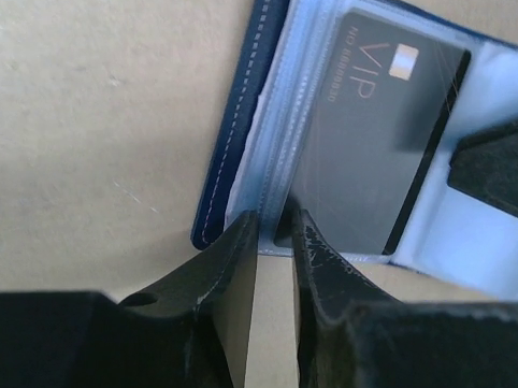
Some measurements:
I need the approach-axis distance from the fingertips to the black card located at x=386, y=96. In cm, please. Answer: Roughly 3.3 centimetres ahead of the tips.
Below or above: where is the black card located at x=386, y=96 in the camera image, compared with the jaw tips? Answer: In the camera image, the black card located at x=386, y=96 is above the jaw tips.
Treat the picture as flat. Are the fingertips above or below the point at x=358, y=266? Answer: In the picture, the fingertips are above the point at x=358, y=266.
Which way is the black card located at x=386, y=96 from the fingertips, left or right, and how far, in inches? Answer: That's 1.6 inches to the right.
